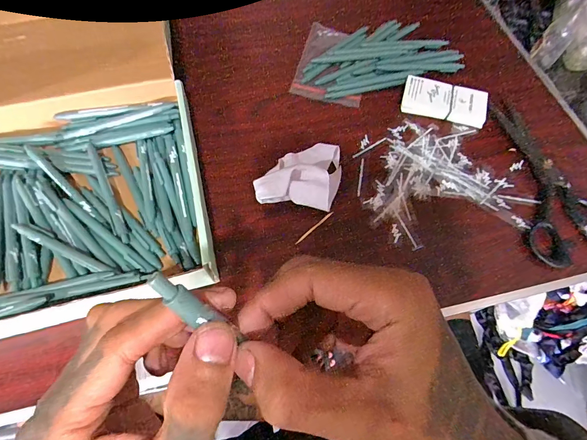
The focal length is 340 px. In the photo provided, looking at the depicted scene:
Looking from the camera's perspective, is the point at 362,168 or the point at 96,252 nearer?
the point at 96,252

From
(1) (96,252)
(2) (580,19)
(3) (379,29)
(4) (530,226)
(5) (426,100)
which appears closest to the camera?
(1) (96,252)

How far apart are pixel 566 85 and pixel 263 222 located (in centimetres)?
128.3

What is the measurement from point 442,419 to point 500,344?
3.302 ft

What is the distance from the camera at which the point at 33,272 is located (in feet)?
1.13

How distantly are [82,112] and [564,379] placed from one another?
121.4 centimetres

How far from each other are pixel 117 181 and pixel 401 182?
1.119 feet

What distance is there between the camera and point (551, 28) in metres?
1.07

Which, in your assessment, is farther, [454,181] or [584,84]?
[584,84]

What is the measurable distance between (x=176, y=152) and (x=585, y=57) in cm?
127.8

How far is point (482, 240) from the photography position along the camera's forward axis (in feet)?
1.29

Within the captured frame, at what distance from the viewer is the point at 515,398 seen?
36.21 inches

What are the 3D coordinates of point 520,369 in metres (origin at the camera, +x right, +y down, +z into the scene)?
(0.619, 0.408, 0.936)

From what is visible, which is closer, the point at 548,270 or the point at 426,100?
the point at 548,270

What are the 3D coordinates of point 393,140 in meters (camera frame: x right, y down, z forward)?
(0.130, -0.104, 0.450)

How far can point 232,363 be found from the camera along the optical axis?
0.14m

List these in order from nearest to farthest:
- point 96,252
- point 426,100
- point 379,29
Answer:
point 96,252 → point 426,100 → point 379,29

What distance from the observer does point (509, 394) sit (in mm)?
915

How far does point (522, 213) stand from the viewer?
0.40 meters

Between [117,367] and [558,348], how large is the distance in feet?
3.65

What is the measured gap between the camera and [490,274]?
14.68 inches

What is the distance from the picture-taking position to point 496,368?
938 millimetres

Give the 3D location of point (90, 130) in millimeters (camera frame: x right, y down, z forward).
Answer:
(-248, -109, 419)
